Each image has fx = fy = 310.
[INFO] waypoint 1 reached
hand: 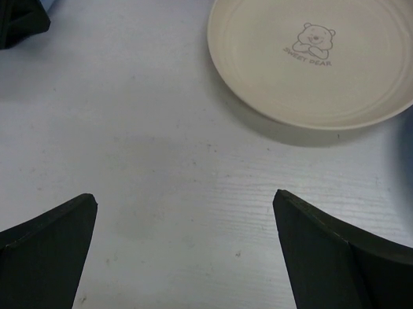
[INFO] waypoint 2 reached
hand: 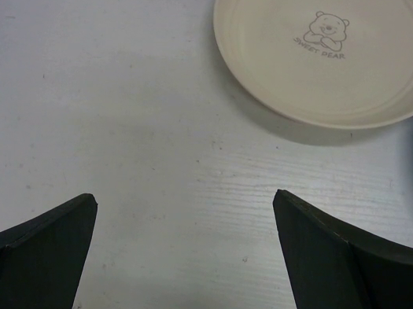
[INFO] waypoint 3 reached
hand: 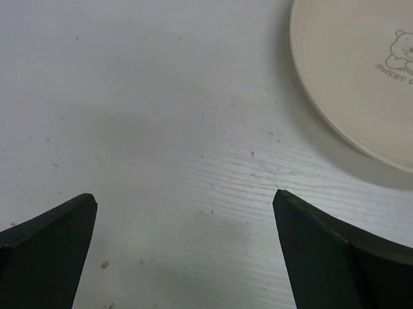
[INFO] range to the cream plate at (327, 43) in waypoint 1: 29.7 cm
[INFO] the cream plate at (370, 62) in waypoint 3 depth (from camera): 24.3 cm
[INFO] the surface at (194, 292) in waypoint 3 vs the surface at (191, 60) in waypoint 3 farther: the surface at (191, 60) in waypoint 3
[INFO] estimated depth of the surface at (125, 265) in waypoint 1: 24.4 cm
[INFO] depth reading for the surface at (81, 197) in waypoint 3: 13.4 cm
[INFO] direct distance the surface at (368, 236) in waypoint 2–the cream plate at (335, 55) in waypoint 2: 22.3 cm
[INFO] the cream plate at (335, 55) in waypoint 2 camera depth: 27.2 cm
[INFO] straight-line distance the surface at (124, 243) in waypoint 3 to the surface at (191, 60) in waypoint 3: 14.4 cm
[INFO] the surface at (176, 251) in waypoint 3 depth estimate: 20.5 cm
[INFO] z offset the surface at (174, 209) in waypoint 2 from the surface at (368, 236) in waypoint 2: 14.9 cm
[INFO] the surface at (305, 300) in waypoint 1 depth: 10.9 cm
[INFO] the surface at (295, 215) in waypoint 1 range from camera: 11.9 cm
